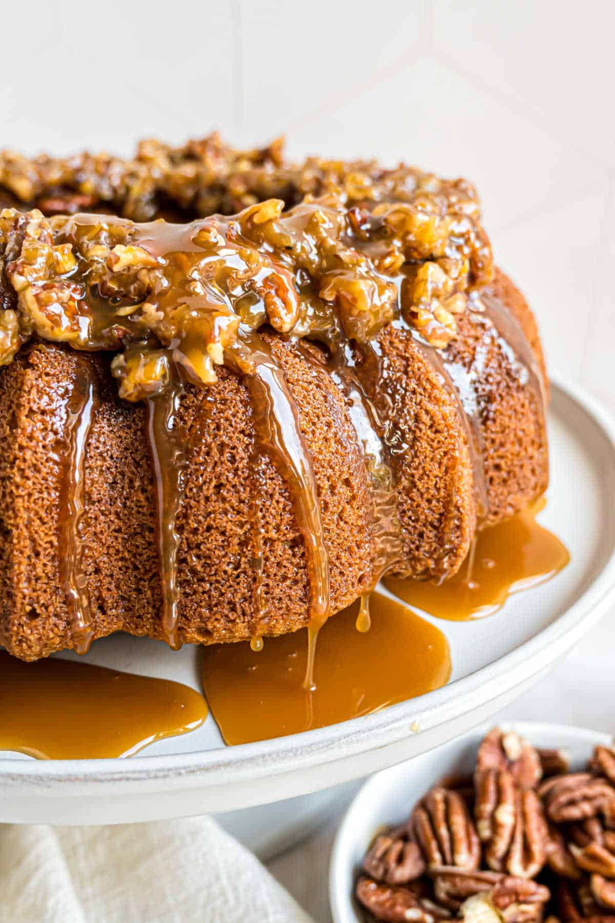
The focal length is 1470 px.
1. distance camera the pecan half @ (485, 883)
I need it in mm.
361 mm
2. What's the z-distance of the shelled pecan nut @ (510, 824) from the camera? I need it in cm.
37.1 cm
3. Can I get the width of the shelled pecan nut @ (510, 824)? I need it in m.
0.017 m
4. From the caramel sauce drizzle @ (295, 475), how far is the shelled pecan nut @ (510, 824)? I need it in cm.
12.4 cm
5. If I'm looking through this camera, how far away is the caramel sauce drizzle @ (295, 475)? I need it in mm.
303 mm
